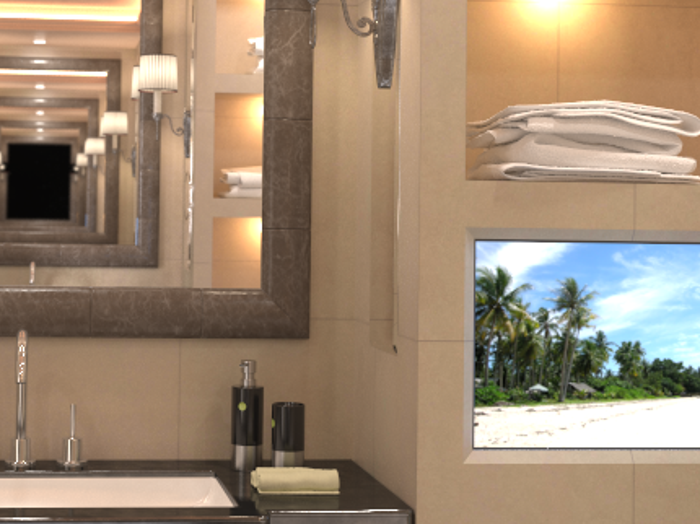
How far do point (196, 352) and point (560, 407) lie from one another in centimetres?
75

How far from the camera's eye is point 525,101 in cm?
290

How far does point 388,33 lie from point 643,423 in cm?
82

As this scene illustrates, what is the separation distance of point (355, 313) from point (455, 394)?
50 centimetres

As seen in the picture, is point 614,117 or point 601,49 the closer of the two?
point 614,117

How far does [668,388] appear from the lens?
260cm

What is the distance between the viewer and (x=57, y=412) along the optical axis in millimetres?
2842

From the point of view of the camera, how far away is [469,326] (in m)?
2.51

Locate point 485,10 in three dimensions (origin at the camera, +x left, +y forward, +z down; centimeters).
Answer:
(-27, 288, -50)

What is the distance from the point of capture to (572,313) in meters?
2.56

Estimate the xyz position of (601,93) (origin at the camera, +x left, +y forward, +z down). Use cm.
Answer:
(-50, 293, -34)

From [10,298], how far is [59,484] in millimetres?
370

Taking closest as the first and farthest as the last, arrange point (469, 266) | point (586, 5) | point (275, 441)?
point (469, 266), point (275, 441), point (586, 5)

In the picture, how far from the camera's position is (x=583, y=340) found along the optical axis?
256cm

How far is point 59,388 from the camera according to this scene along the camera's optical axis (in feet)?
9.32

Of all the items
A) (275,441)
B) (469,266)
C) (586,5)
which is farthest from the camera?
(586,5)

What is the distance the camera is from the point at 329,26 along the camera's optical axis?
2932 mm

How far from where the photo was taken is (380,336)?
2.73m

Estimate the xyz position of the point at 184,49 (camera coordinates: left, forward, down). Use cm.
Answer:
(33, 285, -42)

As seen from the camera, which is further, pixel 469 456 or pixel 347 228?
pixel 347 228

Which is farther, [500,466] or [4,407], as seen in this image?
[4,407]

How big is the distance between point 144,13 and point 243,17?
0.20 m

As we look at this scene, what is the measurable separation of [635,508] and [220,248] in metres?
0.92
